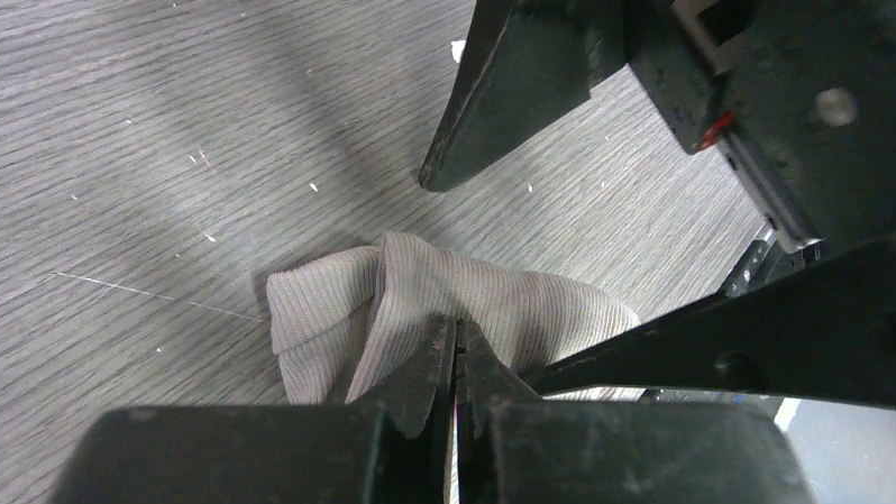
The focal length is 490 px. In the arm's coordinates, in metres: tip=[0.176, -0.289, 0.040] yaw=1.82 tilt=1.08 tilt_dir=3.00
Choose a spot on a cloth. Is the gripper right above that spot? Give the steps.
Cloth: pixel (354, 303)
Where the gripper would land: (452, 330)
Error right in the image ≈ -0.028 m
Error up in the image ≈ 0.008 m
Image right, in the arm's axes = (cos(yaw), sin(yaw)) = (cos(1.82), sin(1.82)) = (-0.247, 0.969)
Image up, in the arm's axes = (-sin(yaw), cos(yaw)) = (-0.969, -0.247)
Move = error right · image right + error up · image up = -0.028 · (-0.247, 0.969) + 0.008 · (-0.969, -0.247) = (-0.001, -0.029) m
New position = tip + move = (0.176, -0.289) + (-0.001, -0.029) = (0.175, -0.318) m
Distance to move = √((-0.001)² + (-0.029)²) = 0.029 m
Lined up (within 0.02 m)? 0.029 ≥ 0.02, so no
